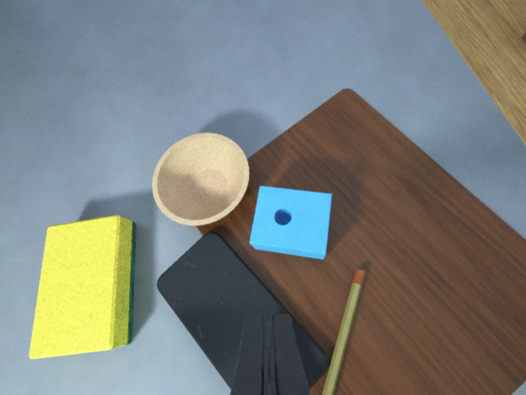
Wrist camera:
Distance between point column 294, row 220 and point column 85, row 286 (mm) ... 183
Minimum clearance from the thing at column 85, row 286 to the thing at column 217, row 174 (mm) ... 36
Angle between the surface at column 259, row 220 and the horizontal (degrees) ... 0
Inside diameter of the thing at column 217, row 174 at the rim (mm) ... 81
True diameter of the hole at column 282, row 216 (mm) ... 14
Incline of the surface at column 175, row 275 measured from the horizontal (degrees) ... 0
